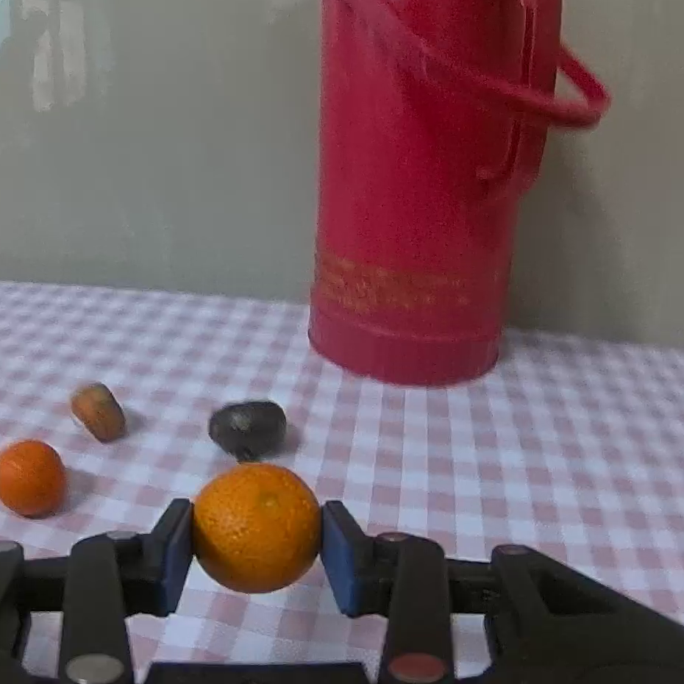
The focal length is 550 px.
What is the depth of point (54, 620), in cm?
18.7
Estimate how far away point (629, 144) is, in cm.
36.2
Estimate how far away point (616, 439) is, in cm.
30.6
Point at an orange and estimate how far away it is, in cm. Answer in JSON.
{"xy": [257, 519], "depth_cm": 12.6}
